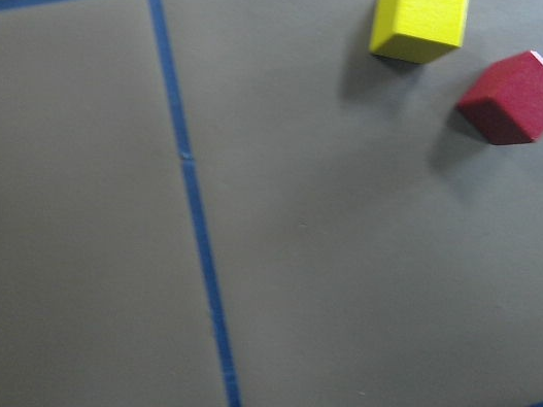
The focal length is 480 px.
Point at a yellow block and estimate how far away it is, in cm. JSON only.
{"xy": [422, 5], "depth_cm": 33.3}
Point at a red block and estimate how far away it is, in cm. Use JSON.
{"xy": [516, 98], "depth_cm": 34.0}
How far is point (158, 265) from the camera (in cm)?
35.2
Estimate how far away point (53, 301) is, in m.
0.341
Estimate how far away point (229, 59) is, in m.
0.362
